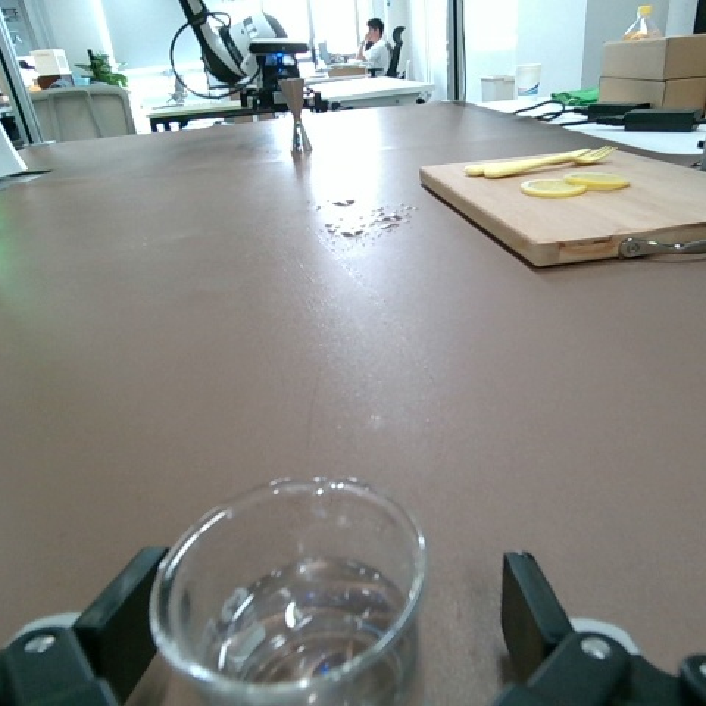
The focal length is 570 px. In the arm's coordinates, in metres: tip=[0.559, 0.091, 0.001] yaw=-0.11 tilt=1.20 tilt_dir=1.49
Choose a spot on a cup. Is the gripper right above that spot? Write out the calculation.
Cup: pixel (291, 603)
Where the gripper would land: (343, 567)
Gap right in the image ≈ -0.014 m
Gap up in the image ≈ -0.011 m
Image right, in the arm's axes = (cos(yaw), sin(yaw)) = (cos(-0.11), sin(-0.11)) = (0.994, -0.110)
Image up, in the arm's axes = (-sin(yaw), cos(yaw)) = (0.110, 0.994)
Move = gap right × image right + gap up × image up = -0.014 × (0.994, -0.110) + (-0.011) × (0.110, 0.994) = (-0.015, -0.009) m
New position = tip + move = (0.559, 0.091) + (-0.015, -0.009) = (0.544, 0.082) m
Length of the move = √((-0.015)² + (-0.009)²) = 0.017 m
Lined up (within 0.02 m)? 0.017 < 0.02, so yes
